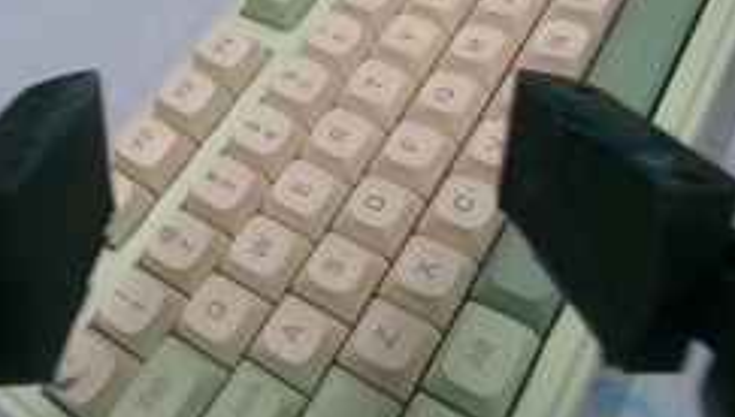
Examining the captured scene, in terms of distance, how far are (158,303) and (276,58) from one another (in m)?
0.083

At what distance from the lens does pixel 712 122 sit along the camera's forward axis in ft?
0.654

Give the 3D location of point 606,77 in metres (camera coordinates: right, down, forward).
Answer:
(0.061, -0.034, 0.178)

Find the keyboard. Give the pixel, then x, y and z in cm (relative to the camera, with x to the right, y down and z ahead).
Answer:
(415,161), at (1.1, -1.2, 16.9)

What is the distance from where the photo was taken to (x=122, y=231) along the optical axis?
0.169 metres

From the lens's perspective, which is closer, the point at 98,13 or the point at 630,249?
the point at 630,249

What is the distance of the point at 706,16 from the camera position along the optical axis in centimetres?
19.2

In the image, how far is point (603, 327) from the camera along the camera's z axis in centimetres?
9.3

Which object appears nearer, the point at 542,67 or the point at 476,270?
the point at 476,270

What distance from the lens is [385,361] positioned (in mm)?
146

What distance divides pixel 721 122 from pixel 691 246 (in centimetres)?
13.6

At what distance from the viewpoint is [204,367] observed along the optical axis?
0.149m

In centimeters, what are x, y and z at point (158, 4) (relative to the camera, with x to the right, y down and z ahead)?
(-8.8, -8.6, 26.2)

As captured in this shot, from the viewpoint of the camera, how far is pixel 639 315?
0.283 feet

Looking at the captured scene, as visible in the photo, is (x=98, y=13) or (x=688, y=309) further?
(x=98, y=13)

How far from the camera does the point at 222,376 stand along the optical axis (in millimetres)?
151

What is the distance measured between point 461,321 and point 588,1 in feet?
0.325

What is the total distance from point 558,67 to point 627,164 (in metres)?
0.103
